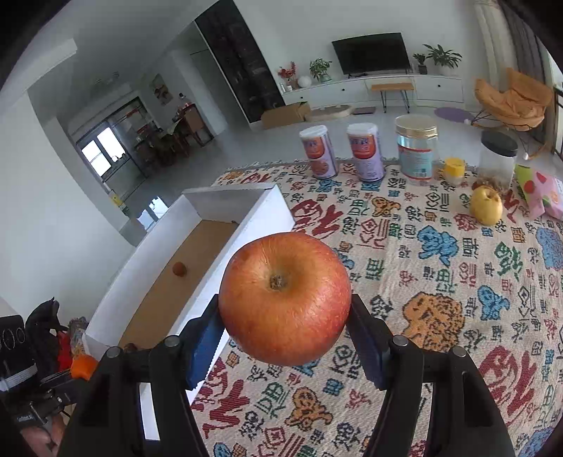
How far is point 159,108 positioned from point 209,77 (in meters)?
1.62

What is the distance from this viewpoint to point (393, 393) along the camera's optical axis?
0.05 metres

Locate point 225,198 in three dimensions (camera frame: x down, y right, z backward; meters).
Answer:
(-0.093, -0.126, -0.445)

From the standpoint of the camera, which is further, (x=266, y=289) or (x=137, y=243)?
(x=137, y=243)

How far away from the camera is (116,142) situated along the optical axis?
145.38 inches

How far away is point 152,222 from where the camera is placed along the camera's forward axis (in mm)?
2257

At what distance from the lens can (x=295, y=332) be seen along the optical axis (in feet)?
0.29

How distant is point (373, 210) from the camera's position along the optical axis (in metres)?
0.38

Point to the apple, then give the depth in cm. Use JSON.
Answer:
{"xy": [284, 298], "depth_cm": 9.2}

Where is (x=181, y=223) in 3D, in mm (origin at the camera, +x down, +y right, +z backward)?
(-51, -278, -536)

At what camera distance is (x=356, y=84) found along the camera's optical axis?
199.1 centimetres

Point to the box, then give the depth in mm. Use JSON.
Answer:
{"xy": [246, 228], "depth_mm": 320}

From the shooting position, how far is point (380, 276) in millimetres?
289

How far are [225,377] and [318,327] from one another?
0.863 ft

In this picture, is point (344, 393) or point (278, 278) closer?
point (278, 278)

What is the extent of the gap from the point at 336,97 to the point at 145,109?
481.1cm

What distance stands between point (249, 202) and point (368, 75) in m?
2.67

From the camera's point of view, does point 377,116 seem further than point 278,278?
Yes

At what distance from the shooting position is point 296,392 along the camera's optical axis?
22.5 cm
